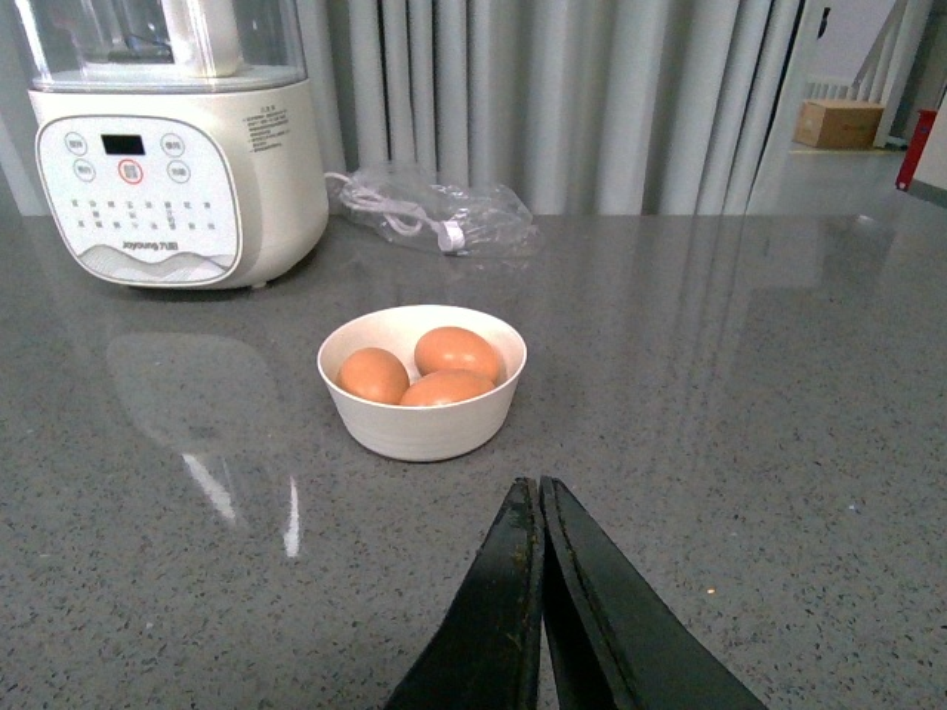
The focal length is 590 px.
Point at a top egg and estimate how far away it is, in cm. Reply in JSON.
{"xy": [446, 348], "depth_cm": 35.7}
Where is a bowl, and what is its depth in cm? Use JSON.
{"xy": [452, 429], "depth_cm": 30.4}
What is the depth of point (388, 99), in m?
0.672
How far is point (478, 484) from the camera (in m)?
0.310
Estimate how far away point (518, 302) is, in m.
0.509
